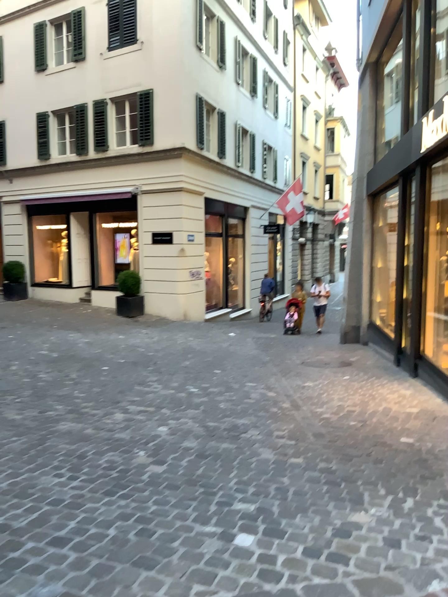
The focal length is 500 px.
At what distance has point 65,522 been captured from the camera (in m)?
2.26

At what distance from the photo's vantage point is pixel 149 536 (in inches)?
84.9

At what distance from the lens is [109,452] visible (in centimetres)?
320

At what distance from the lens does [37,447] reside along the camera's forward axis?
3.26 meters

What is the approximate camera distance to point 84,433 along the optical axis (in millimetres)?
3594

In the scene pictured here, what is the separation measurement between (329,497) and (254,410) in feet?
6.26

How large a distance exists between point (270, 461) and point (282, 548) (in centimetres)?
101

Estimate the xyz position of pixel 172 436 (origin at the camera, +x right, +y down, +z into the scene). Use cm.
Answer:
(-36, 104, 359)

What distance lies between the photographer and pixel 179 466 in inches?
117

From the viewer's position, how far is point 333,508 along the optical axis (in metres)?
2.45

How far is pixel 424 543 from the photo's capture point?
7.00 ft

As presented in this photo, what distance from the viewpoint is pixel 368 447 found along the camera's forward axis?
3.44 m

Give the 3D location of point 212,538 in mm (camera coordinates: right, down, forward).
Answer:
(-46, 1065, 2145)

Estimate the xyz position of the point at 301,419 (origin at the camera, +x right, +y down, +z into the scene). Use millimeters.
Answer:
(656, 1076, 4184)
